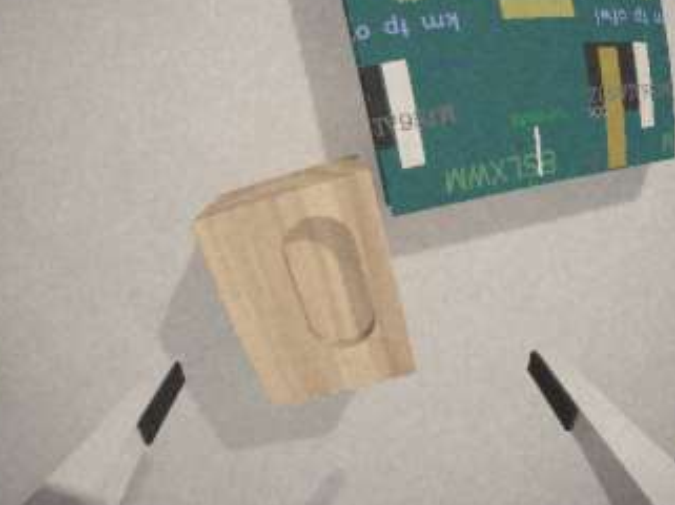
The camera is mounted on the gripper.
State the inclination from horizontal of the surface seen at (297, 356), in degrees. 0 degrees
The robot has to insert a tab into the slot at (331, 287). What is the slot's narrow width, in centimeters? 2.3 centimetres
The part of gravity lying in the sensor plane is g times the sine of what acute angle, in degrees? 21 degrees
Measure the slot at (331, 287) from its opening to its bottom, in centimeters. 0.6 centimetres
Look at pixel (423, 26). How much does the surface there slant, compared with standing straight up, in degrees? 90 degrees
